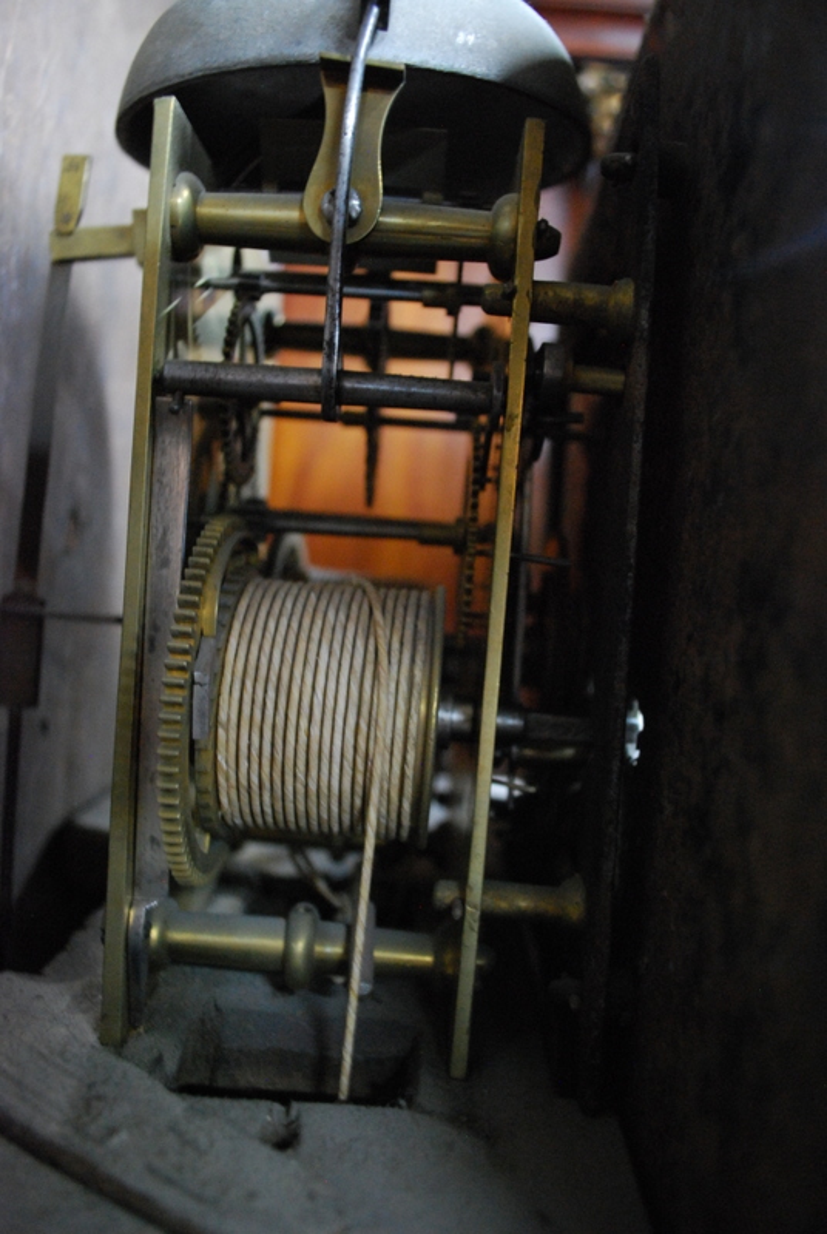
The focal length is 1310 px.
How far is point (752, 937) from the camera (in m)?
0.18
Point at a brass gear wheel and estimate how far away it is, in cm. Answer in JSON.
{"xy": [176, 701], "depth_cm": 22.3}
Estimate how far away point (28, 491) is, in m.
0.29
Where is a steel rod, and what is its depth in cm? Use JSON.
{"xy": [310, 387], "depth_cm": 22.7}
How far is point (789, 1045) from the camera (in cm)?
17.6
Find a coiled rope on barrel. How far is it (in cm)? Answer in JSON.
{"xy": [321, 708], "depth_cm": 23.6}
